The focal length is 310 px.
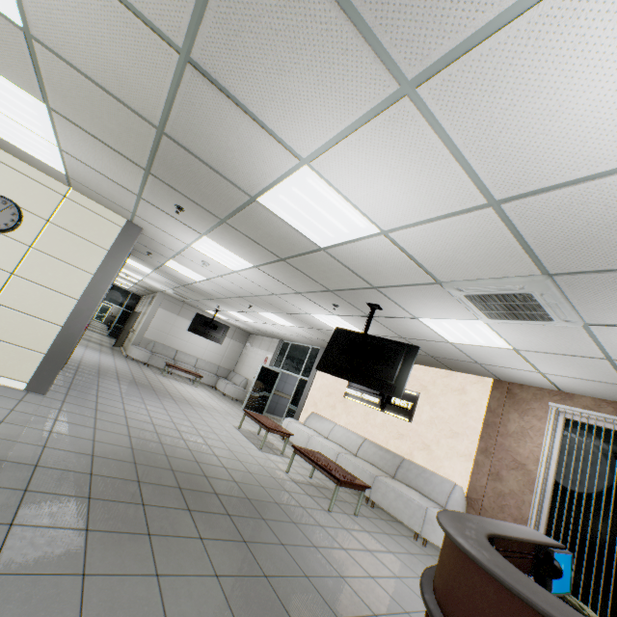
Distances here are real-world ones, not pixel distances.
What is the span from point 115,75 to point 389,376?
443 centimetres

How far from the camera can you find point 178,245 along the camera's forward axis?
6027 mm

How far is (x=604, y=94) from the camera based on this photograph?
1329 mm

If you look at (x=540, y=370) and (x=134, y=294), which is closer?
(x=540, y=370)

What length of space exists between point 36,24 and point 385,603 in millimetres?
5798

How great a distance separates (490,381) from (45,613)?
23.1 ft

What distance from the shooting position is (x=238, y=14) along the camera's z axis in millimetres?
1597

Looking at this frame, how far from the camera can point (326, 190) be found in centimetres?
267

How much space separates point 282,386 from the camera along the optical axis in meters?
14.0

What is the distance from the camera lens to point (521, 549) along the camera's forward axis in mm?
3186

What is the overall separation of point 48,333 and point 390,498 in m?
6.81

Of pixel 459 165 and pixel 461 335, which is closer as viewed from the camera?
pixel 459 165

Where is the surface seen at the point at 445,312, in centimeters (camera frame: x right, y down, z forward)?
(185, 6, 415)

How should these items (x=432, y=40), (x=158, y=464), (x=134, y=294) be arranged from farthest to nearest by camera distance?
(x=134, y=294)
(x=158, y=464)
(x=432, y=40)

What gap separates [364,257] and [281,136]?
1688 millimetres

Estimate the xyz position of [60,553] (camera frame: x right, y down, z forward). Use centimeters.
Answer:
(-175, 173, 217)

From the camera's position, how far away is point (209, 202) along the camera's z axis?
148 inches

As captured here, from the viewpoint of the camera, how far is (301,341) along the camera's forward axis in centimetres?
1220

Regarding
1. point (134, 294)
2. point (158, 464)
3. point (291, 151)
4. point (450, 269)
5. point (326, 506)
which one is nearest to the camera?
point (291, 151)

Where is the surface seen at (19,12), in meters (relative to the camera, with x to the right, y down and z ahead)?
(-2.01, -2.06, 2.14)

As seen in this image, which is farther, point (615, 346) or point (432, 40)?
point (615, 346)

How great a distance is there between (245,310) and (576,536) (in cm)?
905

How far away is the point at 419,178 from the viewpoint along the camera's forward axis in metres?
2.15
